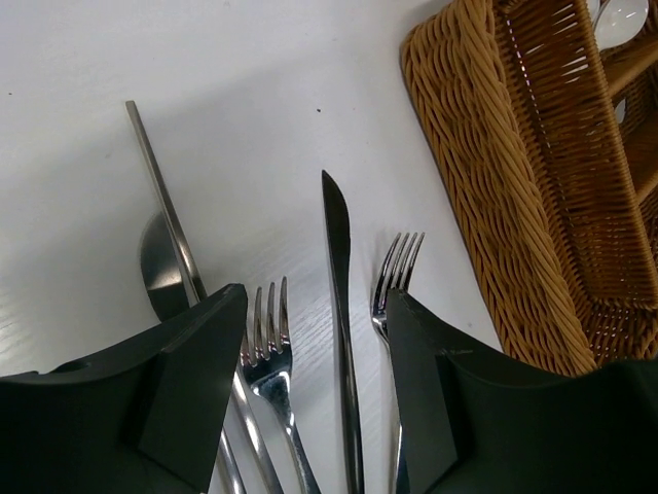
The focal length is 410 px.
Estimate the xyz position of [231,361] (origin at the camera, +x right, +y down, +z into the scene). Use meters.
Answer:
(-0.032, 0.037, 0.133)

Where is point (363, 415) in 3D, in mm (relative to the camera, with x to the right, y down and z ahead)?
(19, 91, 223)

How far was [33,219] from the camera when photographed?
0.469ft

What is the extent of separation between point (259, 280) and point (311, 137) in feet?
0.257

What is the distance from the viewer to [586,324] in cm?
33.6

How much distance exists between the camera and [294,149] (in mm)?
204

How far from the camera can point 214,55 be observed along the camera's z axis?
18.2 centimetres

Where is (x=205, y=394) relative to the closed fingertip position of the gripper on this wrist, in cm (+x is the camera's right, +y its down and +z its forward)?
(-2.7, 2.1, -4.3)

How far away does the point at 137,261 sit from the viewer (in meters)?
0.162

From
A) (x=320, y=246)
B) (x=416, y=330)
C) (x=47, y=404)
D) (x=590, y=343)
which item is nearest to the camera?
(x=47, y=404)

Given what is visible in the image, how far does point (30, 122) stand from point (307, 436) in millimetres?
180

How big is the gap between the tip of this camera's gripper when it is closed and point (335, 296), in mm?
67

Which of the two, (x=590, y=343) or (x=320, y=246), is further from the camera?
(x=590, y=343)

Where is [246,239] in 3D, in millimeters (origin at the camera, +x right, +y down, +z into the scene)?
(-38, -5, 188)

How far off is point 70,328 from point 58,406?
0.385 feet

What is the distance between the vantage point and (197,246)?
0.175m

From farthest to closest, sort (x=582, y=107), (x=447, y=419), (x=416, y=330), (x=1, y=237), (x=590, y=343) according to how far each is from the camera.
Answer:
1. (x=590, y=343)
2. (x=582, y=107)
3. (x=1, y=237)
4. (x=416, y=330)
5. (x=447, y=419)

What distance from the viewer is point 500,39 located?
0.970ft

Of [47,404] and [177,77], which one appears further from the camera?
[177,77]

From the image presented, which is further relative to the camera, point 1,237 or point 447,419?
point 1,237

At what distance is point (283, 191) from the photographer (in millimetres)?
199

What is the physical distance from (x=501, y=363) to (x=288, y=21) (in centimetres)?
19.5

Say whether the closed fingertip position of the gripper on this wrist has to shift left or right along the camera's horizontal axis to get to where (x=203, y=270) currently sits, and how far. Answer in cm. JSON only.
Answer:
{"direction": "left", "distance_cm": 4.9}

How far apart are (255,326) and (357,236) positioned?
0.246ft

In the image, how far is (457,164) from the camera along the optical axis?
0.246 meters

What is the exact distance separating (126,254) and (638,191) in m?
0.351

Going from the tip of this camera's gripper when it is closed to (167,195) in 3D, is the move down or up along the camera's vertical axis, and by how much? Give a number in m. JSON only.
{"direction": "up", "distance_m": 0.040}
